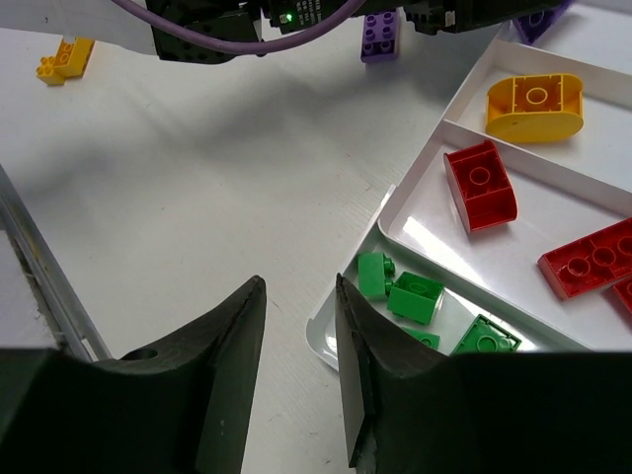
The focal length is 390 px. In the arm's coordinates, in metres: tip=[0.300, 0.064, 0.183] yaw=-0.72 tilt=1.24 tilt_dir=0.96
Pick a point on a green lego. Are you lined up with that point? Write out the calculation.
Green lego: at (416, 298)
Going straight down, the gripper lands at: (374, 331)
Offset right in the image ~ 0.036 m
Offset up in the image ~ 0.018 m
Image right, in the arm's axes = (cos(yaw), sin(yaw)) = (cos(-0.72), sin(-0.72)) = (0.752, -0.659)
Image up, in the arm's axes = (-sin(yaw), cos(yaw)) = (0.659, 0.752)
Move = offset right * image right + offset up * image up = 0.036 * (0.752, -0.659) + 0.018 * (0.659, 0.752) = (0.039, -0.010) m
New position = tip + move = (0.300, 0.064) + (0.039, -0.010) = (0.339, 0.054) m
Length of the move = sqrt(0.039**2 + (-0.010)**2) = 0.040 m
Lined up (within 0.02 m)? 0.040 >= 0.02, so no
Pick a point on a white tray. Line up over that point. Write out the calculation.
White tray: at (571, 185)
Going straight down, the gripper lands at: (374, 331)
Offset right in the image ~ 0.150 m
Offset up in the image ~ 0.098 m
Image right, in the arm's axes = (cos(yaw), sin(yaw)) = (cos(-0.72), sin(-0.72)) = (0.752, -0.659)
Image up, in the arm's axes = (-sin(yaw), cos(yaw)) = (0.659, 0.752)
Move = offset right * image right + offset up * image up = 0.150 * (0.752, -0.659) + 0.098 * (0.659, 0.752) = (0.177, -0.025) m
New position = tip + move = (0.300, 0.064) + (0.177, -0.025) = (0.477, 0.039) m
Length of the move = sqrt(0.177**2 + (-0.025)**2) = 0.179 m
Lined up already (within 0.02 m)? 0.179 >= 0.02, so no
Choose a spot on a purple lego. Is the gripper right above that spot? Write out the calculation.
Purple lego: at (380, 34)
Going straight down, the gripper lands at: (374, 331)
Offset right in the image ~ 0.022 m
Offset up in the image ~ 0.267 m
Image right, in the arm's axes = (cos(yaw), sin(yaw)) = (cos(-0.72), sin(-0.72)) = (0.752, -0.659)
Image up, in the arm's axes = (-sin(yaw), cos(yaw)) = (0.659, 0.752)
Move = offset right * image right + offset up * image up = 0.022 * (0.752, -0.659) + 0.267 * (0.659, 0.752) = (0.192, 0.186) m
New position = tip + move = (0.300, 0.064) + (0.192, 0.186) = (0.492, 0.250) m
Length of the move = sqrt(0.192**2 + 0.186**2) = 0.267 m
Lined up (within 0.02 m)? 0.267 >= 0.02, so no
